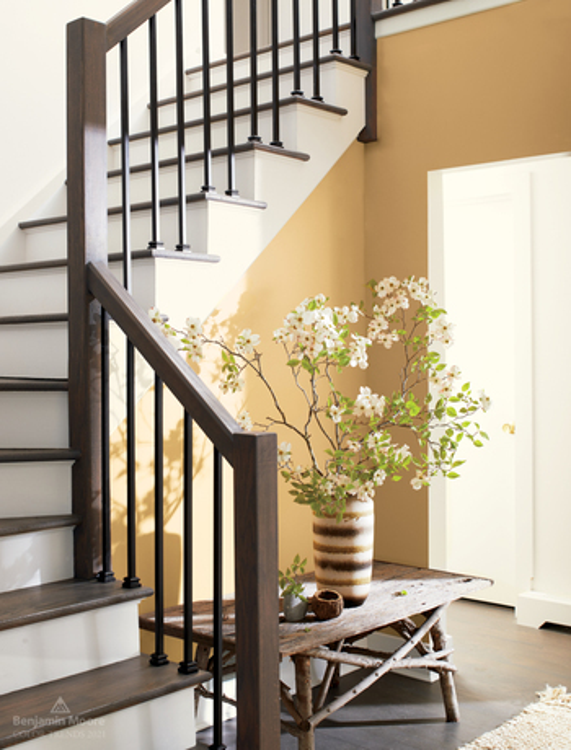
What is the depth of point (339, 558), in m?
2.56
